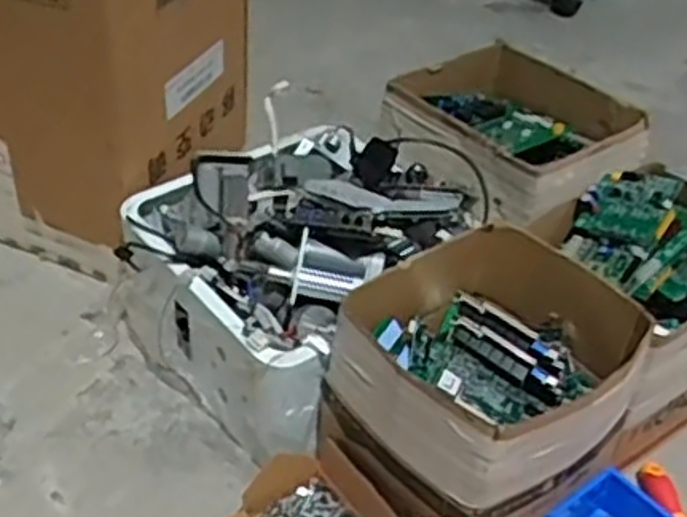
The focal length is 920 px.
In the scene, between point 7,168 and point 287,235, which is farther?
point 7,168

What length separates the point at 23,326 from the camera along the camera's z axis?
1.304m

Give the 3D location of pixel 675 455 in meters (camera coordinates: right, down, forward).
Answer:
(0.415, 0.247, 1.186)

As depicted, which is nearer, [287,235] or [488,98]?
[287,235]

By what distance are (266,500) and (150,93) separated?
55.2 cm

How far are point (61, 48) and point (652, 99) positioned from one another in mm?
1167

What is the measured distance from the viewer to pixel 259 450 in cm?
116.2

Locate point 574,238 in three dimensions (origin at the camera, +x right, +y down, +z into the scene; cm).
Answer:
(29.2, -2.5, 118.4)

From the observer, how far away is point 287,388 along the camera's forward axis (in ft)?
3.502

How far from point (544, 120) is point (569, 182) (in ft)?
0.618

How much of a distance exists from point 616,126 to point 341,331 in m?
0.527

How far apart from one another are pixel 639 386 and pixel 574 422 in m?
0.185

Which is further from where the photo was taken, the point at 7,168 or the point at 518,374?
the point at 7,168

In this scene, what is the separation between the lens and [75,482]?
1.129m

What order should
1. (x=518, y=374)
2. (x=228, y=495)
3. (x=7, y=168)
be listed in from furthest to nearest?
(x=7, y=168) → (x=228, y=495) → (x=518, y=374)

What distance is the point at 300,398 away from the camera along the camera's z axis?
1082 mm

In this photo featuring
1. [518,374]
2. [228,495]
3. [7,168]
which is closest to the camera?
[518,374]

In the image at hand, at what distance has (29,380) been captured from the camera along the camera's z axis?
4.065 feet

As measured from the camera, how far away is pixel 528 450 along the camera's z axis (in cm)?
91.0

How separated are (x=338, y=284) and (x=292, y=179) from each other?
0.160 m

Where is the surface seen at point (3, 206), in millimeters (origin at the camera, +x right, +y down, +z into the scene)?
(-517, -79, 1367)

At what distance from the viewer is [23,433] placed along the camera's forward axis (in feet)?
3.862

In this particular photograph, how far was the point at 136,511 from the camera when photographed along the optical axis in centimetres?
111.0
